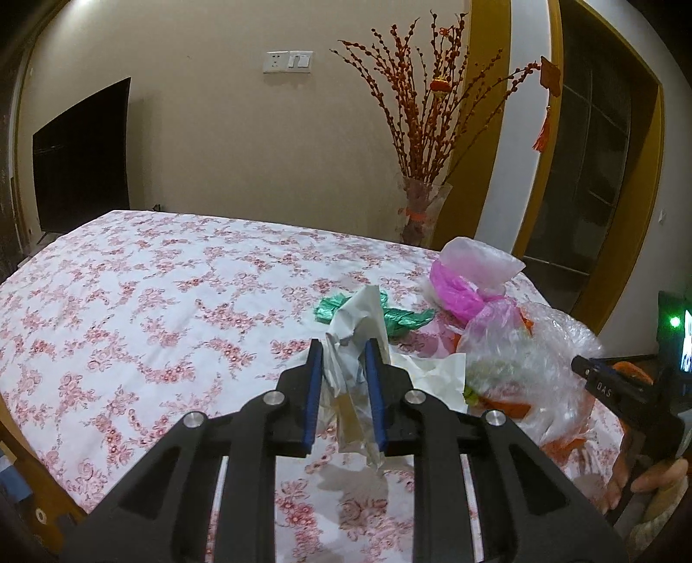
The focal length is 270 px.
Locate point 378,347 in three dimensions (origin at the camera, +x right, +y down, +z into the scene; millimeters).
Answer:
(14, 27, 110)

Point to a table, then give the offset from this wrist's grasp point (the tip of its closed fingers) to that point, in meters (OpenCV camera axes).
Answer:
[130, 302], offset (-0.289, -0.008, 0.143)

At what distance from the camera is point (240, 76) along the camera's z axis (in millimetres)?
680

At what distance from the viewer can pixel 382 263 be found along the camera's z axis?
46.7cm

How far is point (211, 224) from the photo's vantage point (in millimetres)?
528

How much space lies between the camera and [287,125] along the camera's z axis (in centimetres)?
78.2

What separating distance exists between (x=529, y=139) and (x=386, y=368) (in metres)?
1.058

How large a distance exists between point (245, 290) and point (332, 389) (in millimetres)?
268

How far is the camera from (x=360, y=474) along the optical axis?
0.532 feet

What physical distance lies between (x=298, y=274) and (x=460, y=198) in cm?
71.8

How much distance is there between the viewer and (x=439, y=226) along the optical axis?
910 mm

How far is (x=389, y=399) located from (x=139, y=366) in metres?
0.256

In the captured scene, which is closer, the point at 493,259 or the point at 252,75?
the point at 493,259

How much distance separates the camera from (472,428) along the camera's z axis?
65 mm

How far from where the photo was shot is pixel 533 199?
2.626 ft

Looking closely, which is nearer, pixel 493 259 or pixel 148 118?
pixel 493 259

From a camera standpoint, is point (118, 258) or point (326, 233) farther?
point (326, 233)

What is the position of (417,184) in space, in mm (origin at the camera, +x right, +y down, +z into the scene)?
(160, -215, 536)
